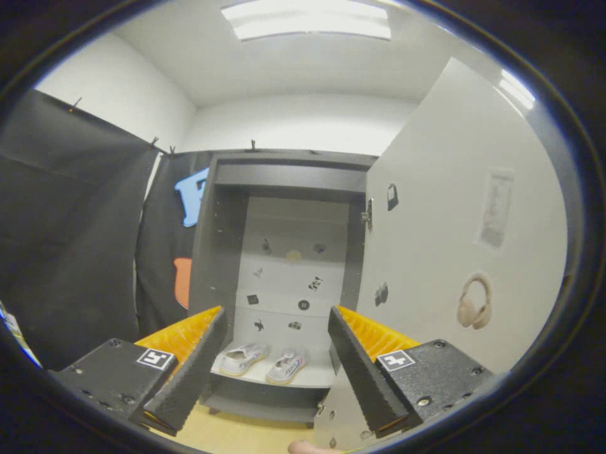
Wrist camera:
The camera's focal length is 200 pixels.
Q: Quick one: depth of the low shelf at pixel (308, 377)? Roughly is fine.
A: About 39cm.
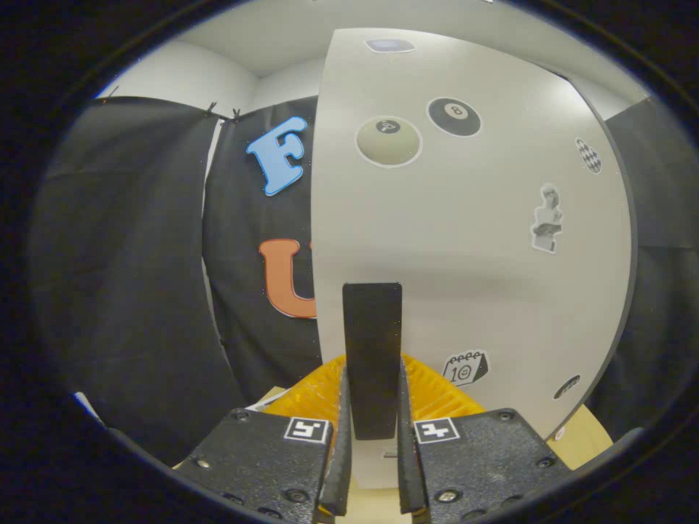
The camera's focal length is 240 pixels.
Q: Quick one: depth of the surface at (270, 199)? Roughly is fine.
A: About 90cm.
